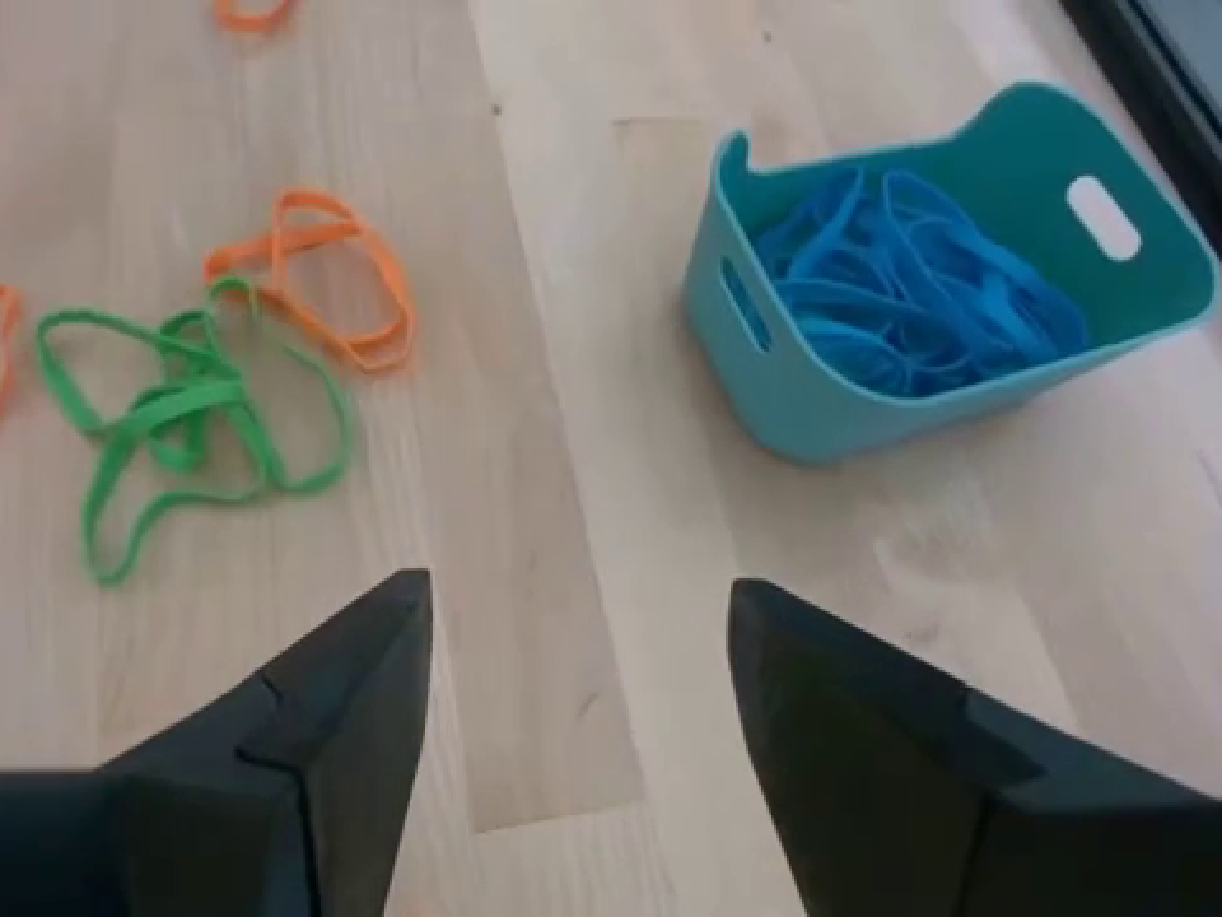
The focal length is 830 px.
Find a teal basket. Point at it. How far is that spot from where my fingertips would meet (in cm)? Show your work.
Where the fingertips would meet: pixel (588, 603), depth ≈ 10.9 cm
Teal basket: pixel (1034, 143), depth ≈ 29.0 cm
Ahead = object depth − fingertip depth = 29.0 − 10.9 = 18.1 cm
Right of the fingertips ≈ 17.6 cm
Down from the fingertips ≈ -13.1 cm
Straight-line distance = √(ahead² + right² + down²) = √(18.1² + 17.6² + (-13.1)²) = 28.4 cm
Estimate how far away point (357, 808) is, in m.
0.071
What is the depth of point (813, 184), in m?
0.284
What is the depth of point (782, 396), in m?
0.244
